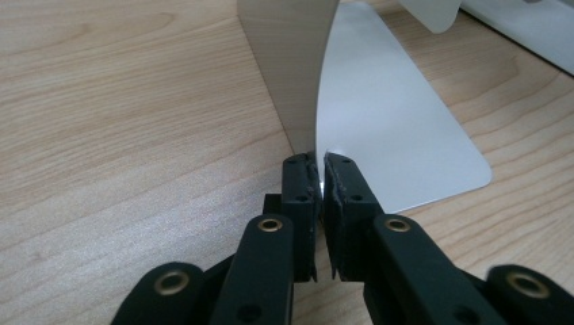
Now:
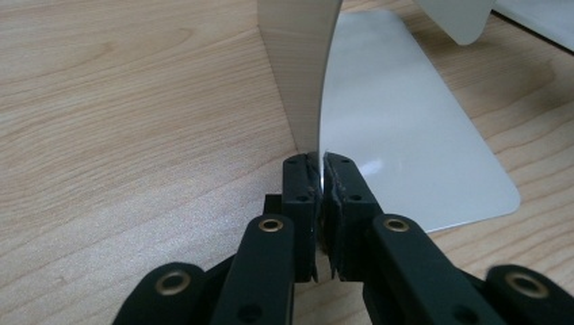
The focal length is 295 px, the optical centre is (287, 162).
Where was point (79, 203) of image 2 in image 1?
[56, 182]
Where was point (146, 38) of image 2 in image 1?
[127, 21]
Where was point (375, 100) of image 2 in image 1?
[354, 88]
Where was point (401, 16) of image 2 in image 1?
[378, 11]
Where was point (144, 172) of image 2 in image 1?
[124, 152]
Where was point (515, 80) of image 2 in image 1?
[483, 74]
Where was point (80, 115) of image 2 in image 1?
[56, 95]
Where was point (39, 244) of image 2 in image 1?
[13, 222]
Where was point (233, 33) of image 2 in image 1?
[216, 19]
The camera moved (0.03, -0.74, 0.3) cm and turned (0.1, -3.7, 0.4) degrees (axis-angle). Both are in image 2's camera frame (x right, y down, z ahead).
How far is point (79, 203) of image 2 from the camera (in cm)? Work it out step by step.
Match in image 1: (56, 182)
Lens distortion: small
Without the rotation = (56, 182) rotated by (-0.1, 3.7, -0.4) degrees = (85, 183)
Parallax in y = 183 - 203 = -20 px
Pixels from centre = 183 - 162 = 21 px
Depth = (focal length × move down - pixels from centre × move ahead) / parallax = (295 × (-0.74) - 21 × 0.3) / (-20) = (-218.3 - 6.3) / (-20) = -224.6 / (-20) = 11.2 cm
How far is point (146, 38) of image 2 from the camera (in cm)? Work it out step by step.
Match in image 1: (127, 21)
Lens distortion: small
Without the rotation = (127, 21) rotated by (-0.1, 3.7, -0.4) degrees = (150, 27)
Parallax in y = 27 - 38 = -11 px
Pixels from centre = 27 - 162 = -135 px
Depth = (focal length × move down - pixels from centre × move ahead) / parallax = (295 × (-0.74) - (-135) × 0.3) / (-11) = (-218.3 - (-40.5)) / (-11) = -177.8 / (-11) = 16.2 cm
